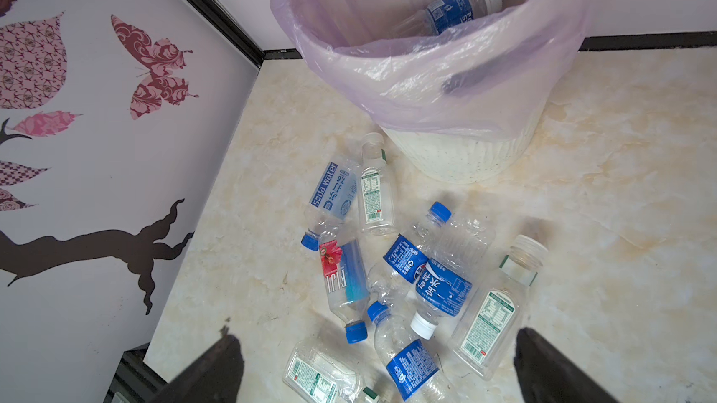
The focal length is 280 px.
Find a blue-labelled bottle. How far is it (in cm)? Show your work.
Location: (404, 261)
Edges: (376, 297), (448, 209)
Span in the image = √((448 − 376)² + (297 − 209)²) = 114 px
Real span ≈ 16.1 cm
Distance = focal length × real span / span in the image = 280 × 16.1 / 114 = 39.5 cm
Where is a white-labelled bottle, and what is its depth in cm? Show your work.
Location: (485, 332)
Edges: (467, 364), (535, 240)
Span in the image = √((535 − 467)² + (364 − 240)²) = 141 px
Real span ≈ 16.0 cm
Distance = focal length × real span / span in the image = 280 × 16.0 / 141 = 31.8 cm
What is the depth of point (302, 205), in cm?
55.2
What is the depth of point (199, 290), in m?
0.59
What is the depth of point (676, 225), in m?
0.33
